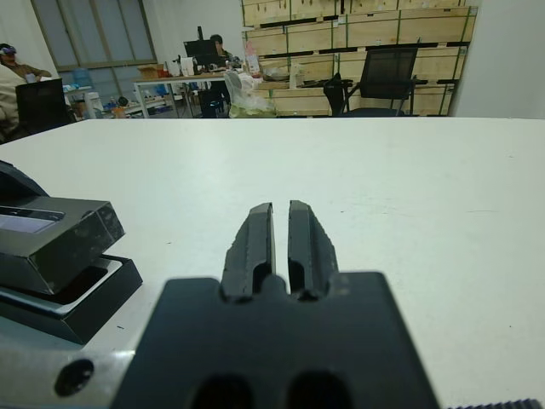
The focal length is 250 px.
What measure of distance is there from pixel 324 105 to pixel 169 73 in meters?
2.18

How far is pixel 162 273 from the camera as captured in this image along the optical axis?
184mm

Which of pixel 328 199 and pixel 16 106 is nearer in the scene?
pixel 328 199

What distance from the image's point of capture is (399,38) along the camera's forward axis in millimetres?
2090

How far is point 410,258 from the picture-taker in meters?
0.18

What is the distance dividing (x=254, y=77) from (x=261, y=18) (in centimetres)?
57.6

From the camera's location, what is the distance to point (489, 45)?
1.76 meters

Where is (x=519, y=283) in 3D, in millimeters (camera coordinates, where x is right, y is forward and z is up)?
(150, 155, -41)

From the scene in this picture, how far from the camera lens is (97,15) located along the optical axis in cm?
363.3

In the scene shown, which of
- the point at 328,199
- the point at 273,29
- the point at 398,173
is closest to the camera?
the point at 328,199

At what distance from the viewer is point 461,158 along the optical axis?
32.8 cm

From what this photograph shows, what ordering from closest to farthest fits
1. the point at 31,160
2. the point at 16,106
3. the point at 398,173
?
the point at 398,173 < the point at 31,160 < the point at 16,106

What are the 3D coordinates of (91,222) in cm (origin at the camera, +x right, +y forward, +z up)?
(-10.6, 14.1, -0.2)

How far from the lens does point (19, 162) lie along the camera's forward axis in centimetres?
45.7

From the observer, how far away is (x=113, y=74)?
4.01 m

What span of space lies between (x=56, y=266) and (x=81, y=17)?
5.19m

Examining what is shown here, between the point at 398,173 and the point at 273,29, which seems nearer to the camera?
the point at 398,173

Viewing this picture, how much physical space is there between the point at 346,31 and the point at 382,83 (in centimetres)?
65.4

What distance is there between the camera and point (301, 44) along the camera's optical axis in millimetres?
2389

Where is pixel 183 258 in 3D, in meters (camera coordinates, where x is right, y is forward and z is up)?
(-0.076, 0.198, -0.031)

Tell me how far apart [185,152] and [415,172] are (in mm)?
357

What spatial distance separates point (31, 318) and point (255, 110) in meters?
2.39

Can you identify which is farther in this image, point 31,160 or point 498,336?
point 31,160
